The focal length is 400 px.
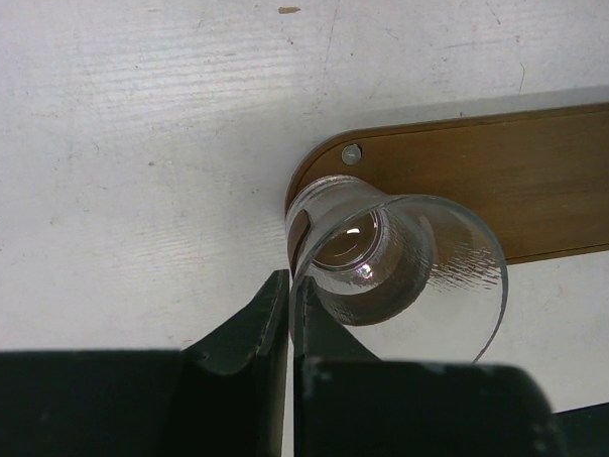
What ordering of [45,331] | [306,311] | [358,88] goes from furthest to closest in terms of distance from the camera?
[45,331], [358,88], [306,311]

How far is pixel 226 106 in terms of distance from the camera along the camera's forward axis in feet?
0.80

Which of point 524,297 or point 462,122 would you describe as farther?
point 524,297

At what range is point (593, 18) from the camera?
25.4 centimetres

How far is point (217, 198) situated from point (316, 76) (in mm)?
99

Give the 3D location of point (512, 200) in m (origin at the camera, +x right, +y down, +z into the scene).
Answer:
(0.135, -0.018, 0.256)

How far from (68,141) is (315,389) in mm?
260

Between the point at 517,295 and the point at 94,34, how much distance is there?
0.34m

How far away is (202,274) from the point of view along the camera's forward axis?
27.4 centimetres

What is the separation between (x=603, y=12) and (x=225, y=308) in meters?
0.32

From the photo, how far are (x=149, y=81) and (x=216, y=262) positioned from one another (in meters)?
0.12

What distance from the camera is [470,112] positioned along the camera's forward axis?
0.860ft

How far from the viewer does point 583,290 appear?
31.6 cm

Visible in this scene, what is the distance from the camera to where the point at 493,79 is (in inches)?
10.14

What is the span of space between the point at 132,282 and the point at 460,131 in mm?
234

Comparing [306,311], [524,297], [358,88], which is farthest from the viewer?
[524,297]

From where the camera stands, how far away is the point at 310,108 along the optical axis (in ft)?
0.82

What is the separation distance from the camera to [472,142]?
0.24 m

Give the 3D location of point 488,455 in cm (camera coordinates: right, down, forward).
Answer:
(1.3, 1.6, 2.8)

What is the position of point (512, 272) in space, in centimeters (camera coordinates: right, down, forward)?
(16.1, 3.4, 30.3)

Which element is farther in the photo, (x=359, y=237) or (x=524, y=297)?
(x=524, y=297)

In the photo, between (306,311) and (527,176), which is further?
(527,176)

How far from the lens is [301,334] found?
0.09m
